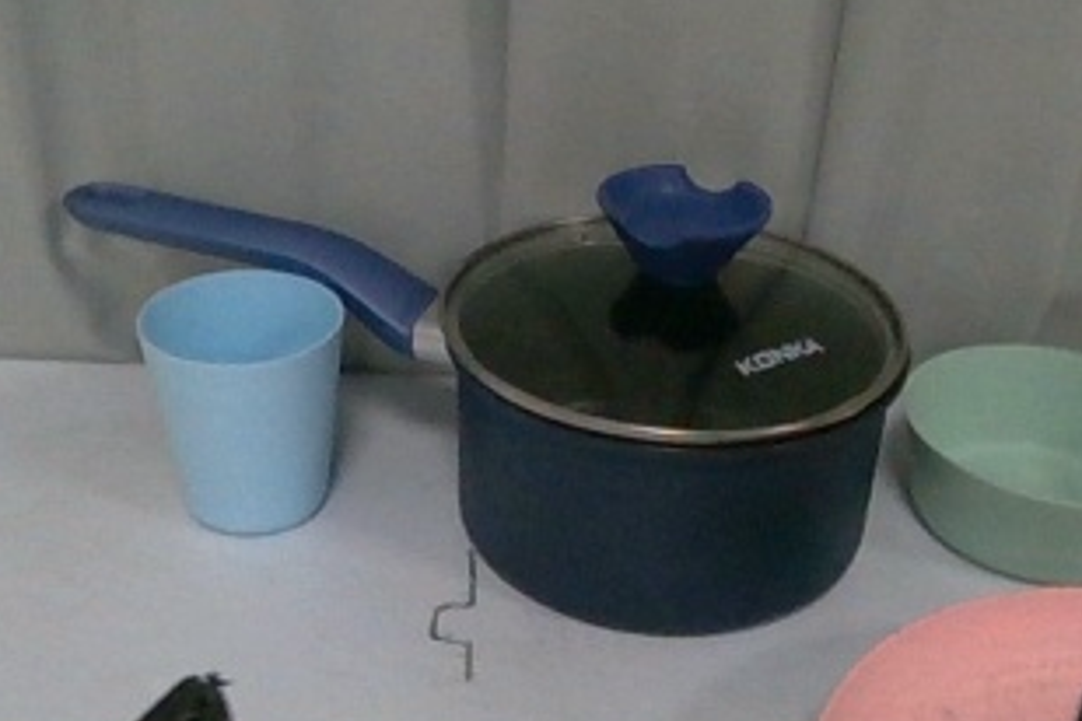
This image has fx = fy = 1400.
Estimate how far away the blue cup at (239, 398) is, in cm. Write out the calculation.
True span: about 10.3 cm
Edges: (239, 271), (239, 533)
Span in pixels = 533 - 271 = 262 px
Distance from the camera = focal length * true span / span in pixels = 1400 * 10.3 / 262 = 55.0 cm
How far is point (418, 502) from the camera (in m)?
0.57
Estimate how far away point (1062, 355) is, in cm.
59.2
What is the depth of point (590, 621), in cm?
50.4
